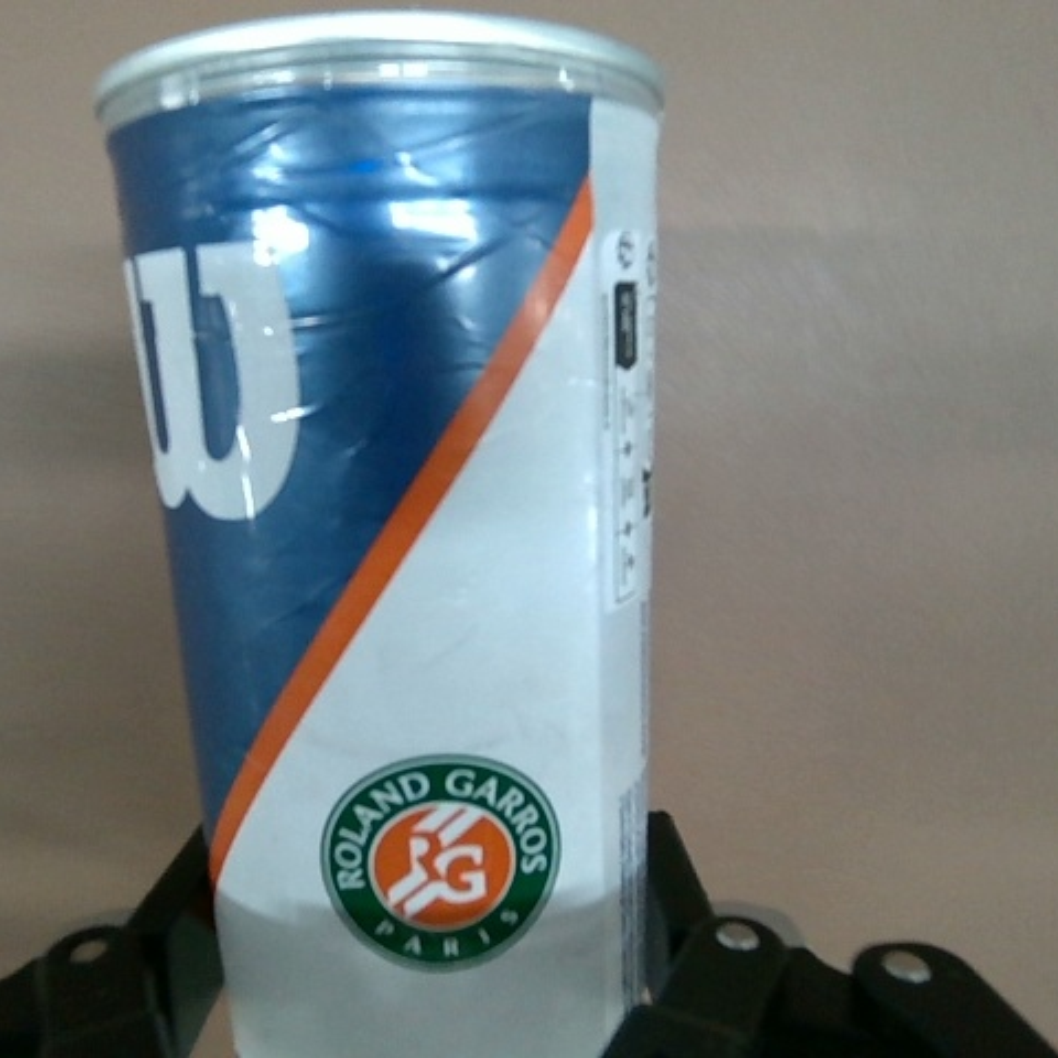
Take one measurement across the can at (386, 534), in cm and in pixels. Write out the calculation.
Actual size ≈ 6.5 cm
Opposite edges: (168, 534), (649, 534)
Apparent size = 649 − 168 = 481 px
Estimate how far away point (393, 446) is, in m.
0.100
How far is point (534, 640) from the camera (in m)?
0.109
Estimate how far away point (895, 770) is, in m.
0.254
